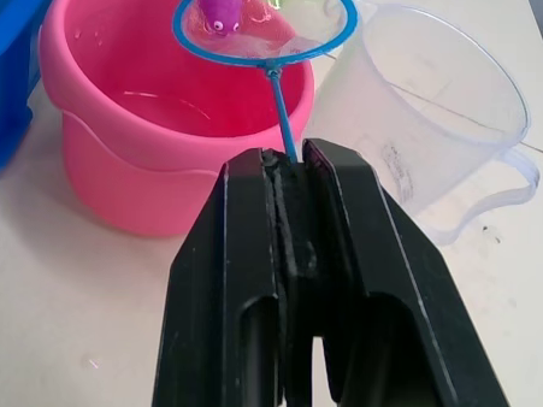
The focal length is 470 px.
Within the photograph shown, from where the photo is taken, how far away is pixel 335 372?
6.8cm

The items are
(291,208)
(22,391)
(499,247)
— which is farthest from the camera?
(499,247)

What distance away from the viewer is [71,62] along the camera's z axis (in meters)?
0.170

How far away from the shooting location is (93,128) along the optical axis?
0.173 m

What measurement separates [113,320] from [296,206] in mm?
171

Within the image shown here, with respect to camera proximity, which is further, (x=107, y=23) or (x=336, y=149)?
(x=107, y=23)

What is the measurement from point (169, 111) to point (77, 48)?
6.7cm

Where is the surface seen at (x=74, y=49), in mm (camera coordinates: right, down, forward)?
(-88, -69, 203)

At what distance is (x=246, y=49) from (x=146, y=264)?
11.9 cm

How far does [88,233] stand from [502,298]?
25.5cm

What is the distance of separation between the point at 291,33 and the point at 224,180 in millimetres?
140

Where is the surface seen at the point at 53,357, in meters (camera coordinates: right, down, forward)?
(-0.092, 0.065, 0.196)

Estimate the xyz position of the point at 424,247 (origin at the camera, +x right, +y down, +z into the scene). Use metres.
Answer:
(0.020, 0.006, 0.065)

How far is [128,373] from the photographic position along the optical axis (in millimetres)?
205

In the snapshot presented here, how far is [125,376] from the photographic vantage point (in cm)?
20.4

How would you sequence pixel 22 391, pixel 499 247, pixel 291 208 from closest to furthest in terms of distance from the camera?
pixel 291 208
pixel 22 391
pixel 499 247

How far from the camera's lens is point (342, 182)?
7.0 centimetres

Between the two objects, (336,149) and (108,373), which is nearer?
(336,149)

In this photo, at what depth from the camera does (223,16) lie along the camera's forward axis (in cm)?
17.6

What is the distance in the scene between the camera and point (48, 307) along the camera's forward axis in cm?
20.7

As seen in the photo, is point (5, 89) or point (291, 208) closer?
point (291, 208)

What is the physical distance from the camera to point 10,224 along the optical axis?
0.221 m

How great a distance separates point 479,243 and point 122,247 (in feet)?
0.762
